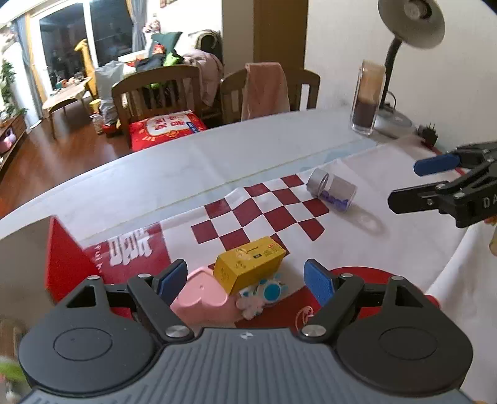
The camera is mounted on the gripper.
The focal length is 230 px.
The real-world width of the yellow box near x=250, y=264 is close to 40 mm.
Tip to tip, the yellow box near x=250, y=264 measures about 77 mm.
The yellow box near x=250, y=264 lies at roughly 214 mm from the camera.
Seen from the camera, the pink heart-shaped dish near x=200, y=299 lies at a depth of 213 mm.
